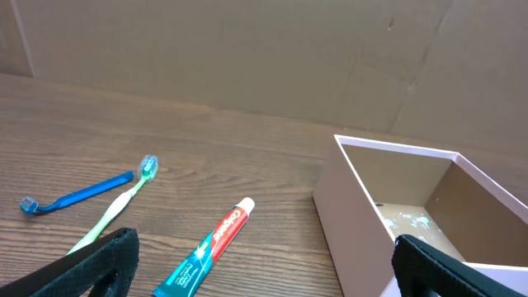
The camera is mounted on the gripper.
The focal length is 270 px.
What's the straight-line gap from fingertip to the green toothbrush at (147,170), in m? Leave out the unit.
0.294

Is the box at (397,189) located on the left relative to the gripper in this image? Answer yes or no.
no

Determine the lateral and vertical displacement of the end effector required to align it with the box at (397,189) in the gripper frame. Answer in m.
right by 0.194, down by 0.153

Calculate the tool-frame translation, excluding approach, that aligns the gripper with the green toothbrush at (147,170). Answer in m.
left by 0.153, down by 0.105

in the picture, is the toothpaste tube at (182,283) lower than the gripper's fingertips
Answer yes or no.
yes

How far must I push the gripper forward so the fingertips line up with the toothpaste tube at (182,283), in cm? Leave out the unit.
9.0

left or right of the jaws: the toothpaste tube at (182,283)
left

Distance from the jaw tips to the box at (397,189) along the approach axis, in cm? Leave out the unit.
25.6

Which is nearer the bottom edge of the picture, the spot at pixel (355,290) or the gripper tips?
the spot at pixel (355,290)

